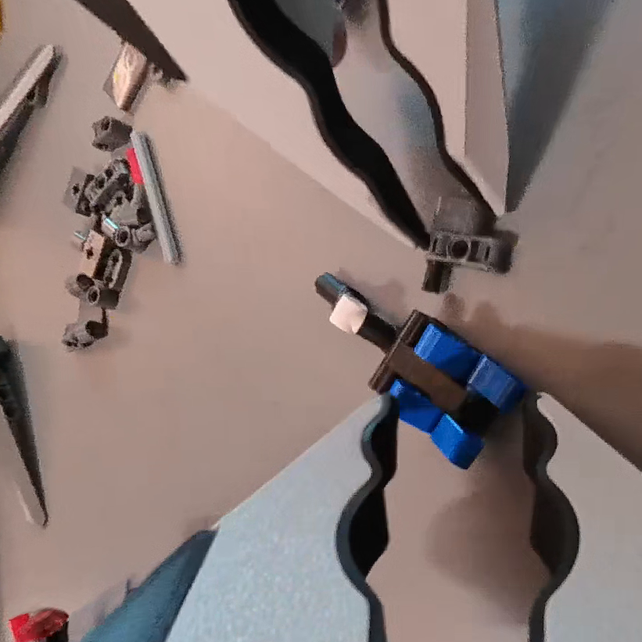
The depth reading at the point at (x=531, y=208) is 6.6 in.
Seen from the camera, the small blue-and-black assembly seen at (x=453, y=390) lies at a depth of 6.0 in.
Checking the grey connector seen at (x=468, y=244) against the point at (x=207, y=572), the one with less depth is the point at (x=207, y=572).
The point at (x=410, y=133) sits 7.8 in from the camera.
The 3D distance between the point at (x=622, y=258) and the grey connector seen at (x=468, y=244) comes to 1.5 in.
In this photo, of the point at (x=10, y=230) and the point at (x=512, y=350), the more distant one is the point at (x=10, y=230).
